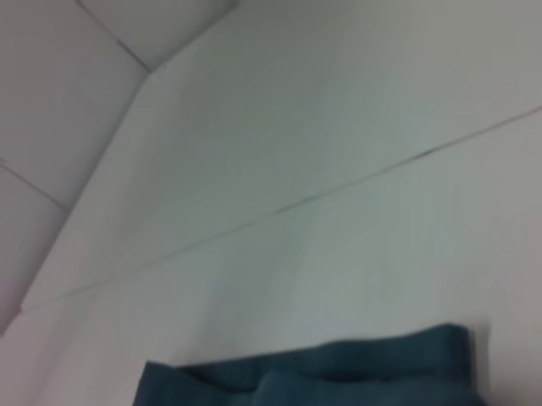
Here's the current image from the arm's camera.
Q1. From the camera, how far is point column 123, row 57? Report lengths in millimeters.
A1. Around 1176 mm

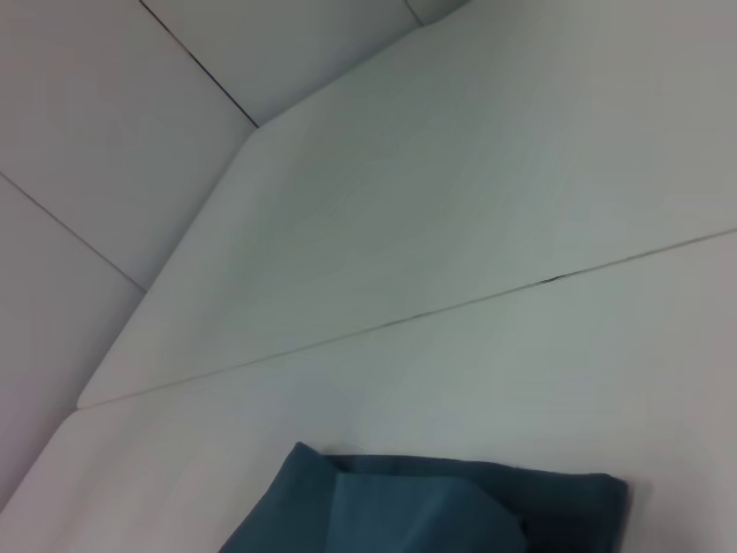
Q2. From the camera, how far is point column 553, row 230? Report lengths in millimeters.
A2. Around 493 mm

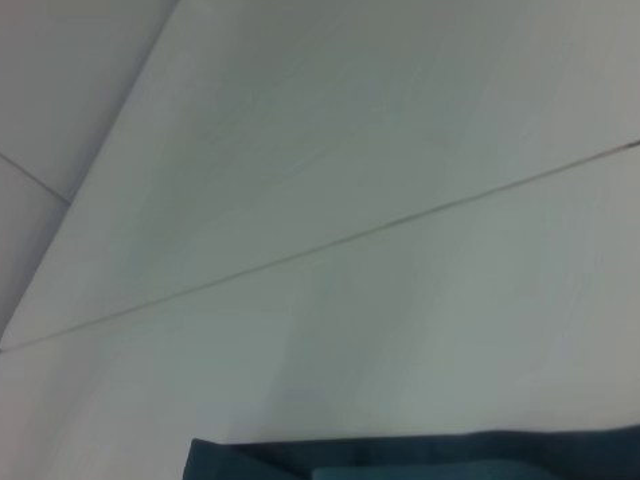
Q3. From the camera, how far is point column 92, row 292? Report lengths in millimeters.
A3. Around 761 mm

